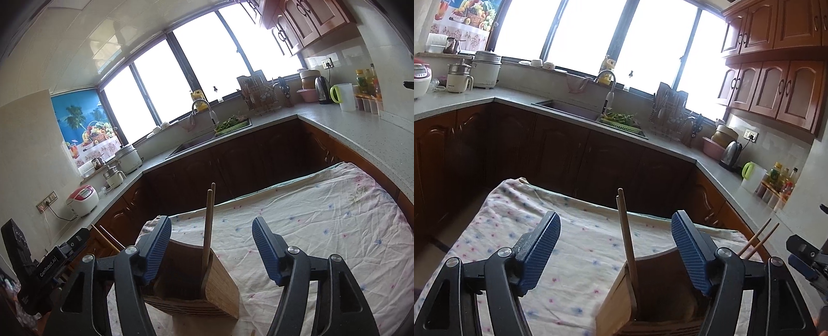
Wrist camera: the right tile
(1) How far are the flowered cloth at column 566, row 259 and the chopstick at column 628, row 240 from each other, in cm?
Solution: It comes to 20.3 cm.
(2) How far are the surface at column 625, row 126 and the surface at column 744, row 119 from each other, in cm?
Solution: It comes to 118.5 cm.
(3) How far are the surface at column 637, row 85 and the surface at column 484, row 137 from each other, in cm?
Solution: It comes to 138.1 cm.
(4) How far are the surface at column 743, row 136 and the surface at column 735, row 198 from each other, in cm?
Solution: It comes to 104.6 cm.
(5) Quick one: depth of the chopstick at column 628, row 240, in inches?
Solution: Around 6.9 in.
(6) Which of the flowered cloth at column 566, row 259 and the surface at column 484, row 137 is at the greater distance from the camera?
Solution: It's the surface at column 484, row 137.
